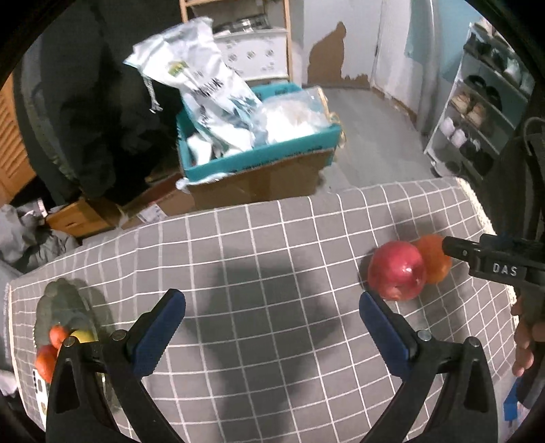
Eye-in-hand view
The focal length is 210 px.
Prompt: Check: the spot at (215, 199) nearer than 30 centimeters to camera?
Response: Nope

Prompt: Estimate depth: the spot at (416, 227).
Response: Approximately 27 centimeters

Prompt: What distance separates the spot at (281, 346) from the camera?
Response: Approximately 21 centimeters

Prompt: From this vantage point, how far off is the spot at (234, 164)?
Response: Approximately 39 centimeters

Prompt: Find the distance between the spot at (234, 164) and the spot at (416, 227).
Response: Approximately 34 centimeters

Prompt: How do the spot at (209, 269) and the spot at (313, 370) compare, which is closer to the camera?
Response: The spot at (313, 370)

